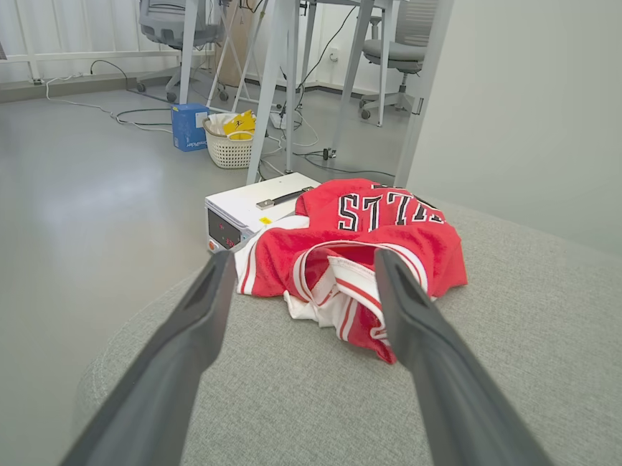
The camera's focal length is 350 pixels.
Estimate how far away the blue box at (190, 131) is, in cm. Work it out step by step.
True span ≈ 21.7 cm
Edges: (190, 103), (190, 150)
Apparent span = 150 - 103 = 47 px
Distance from the camera = focal length · true span / apparent span = 350 · 21.7 / 47 = 161.6 cm
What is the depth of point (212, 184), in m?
1.461
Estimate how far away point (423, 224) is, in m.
0.316
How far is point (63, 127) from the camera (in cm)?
204.2
